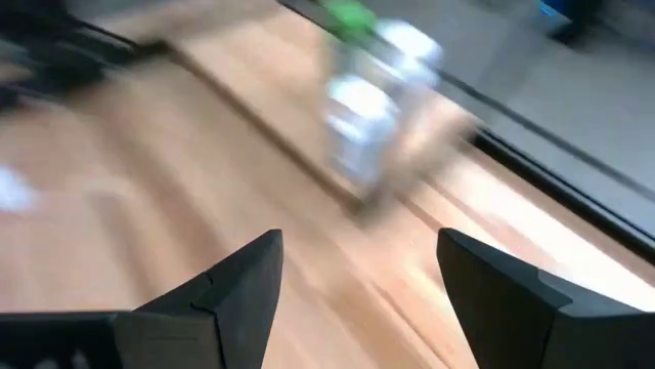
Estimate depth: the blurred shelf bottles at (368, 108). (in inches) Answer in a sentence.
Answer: The picture puts the blurred shelf bottles at (368, 108) at a depth of 10.9 in.
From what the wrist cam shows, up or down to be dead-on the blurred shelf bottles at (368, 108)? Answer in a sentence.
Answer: From the wrist cam's viewpoint, getting the tool on the blurred shelf bottles at (368, 108) means going up.
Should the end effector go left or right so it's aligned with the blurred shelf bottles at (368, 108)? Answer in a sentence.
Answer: The lateral correction needed for the blurred shelf bottles at (368, 108) is to the right.
